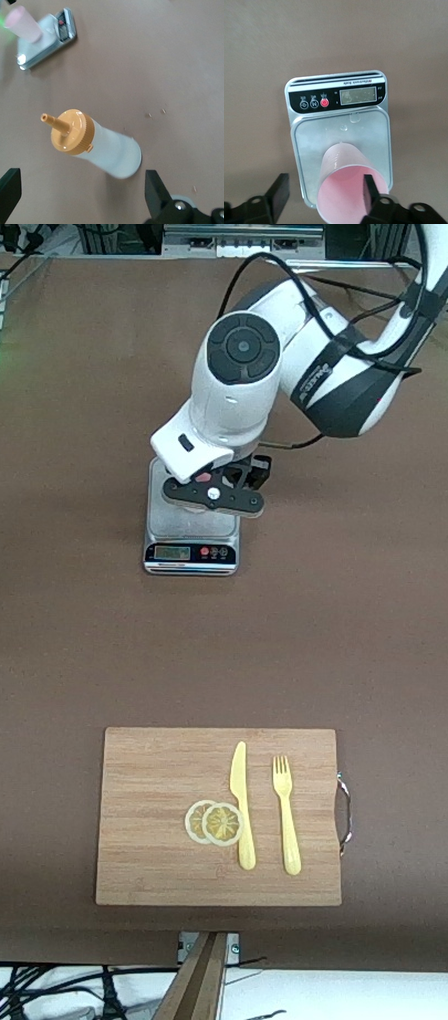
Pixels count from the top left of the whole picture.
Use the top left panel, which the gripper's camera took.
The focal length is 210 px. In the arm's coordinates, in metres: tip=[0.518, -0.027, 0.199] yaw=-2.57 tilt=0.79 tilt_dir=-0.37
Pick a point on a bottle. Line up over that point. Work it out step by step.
Bottle: at (103, 148)
Spot straight below the gripper: (161, 190)
Offset right in the image ≈ -0.034 m
Offset up in the image ≈ 0.045 m
Image right, in the arm's axes = (cos(yaw), sin(yaw)) = (cos(-2.57), sin(-2.57)) = (-0.841, -0.541)
Image up, in the arm's axes = (-sin(yaw), cos(yaw)) = (0.541, -0.841)
Move = offset right * image right + offset up * image up = -0.034 * (-0.841, -0.541) + 0.045 * (0.541, -0.841) = (0.053, -0.019) m
New position = tip + move = (0.518, -0.027) + (0.053, -0.019) = (0.571, -0.046) m
Distance to move = sqrt(0.053^2 + (-0.019)^2) = 0.056 m
Lined up to begin with (within 0.02 m)? 0.056 >= 0.02, so no
